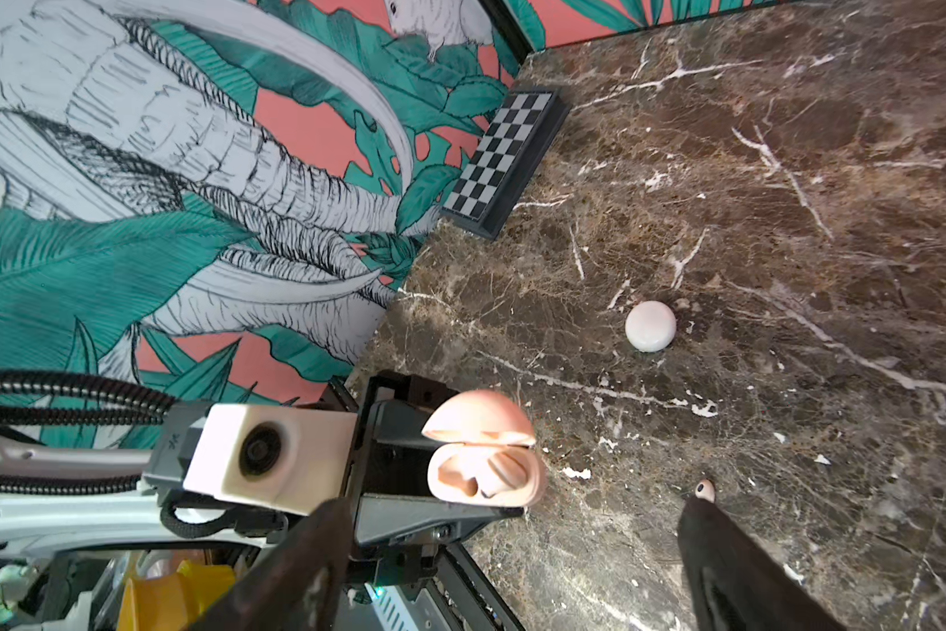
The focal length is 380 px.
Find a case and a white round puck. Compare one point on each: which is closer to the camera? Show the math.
Case: pixel (484, 474), depth ≈ 15.2 cm
White round puck: pixel (650, 326), depth ≈ 38.4 cm
Comparison: 15.2 < 38.4
Closer to the camera: case
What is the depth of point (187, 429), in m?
0.154
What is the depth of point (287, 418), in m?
0.169
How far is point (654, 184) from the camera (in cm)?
47.3
